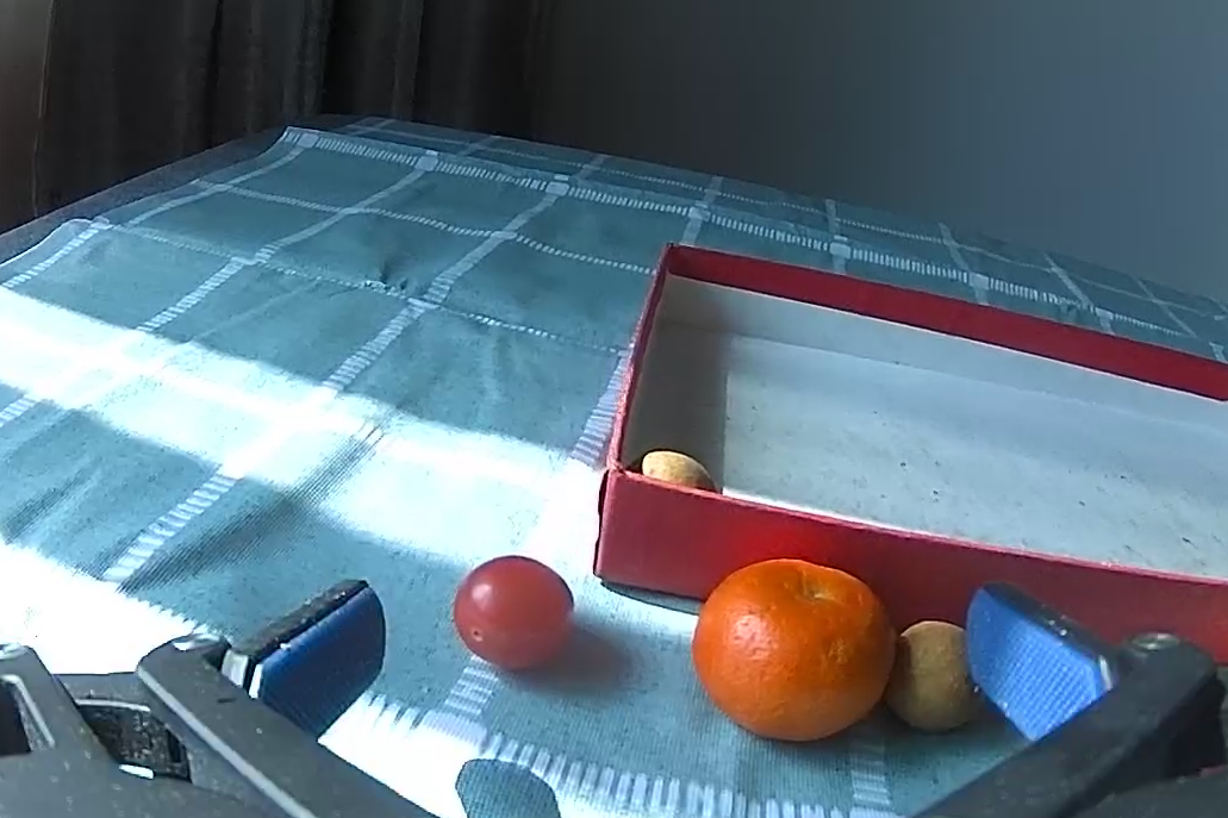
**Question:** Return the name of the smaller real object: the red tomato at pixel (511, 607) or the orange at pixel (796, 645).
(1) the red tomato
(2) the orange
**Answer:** (1) the red tomato

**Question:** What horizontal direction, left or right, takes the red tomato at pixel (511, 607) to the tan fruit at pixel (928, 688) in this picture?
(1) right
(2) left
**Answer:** (1) right

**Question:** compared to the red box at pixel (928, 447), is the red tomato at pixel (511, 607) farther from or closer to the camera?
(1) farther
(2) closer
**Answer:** (2) closer

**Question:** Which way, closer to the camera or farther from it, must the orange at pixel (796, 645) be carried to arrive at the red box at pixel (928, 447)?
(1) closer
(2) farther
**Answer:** (2) farther

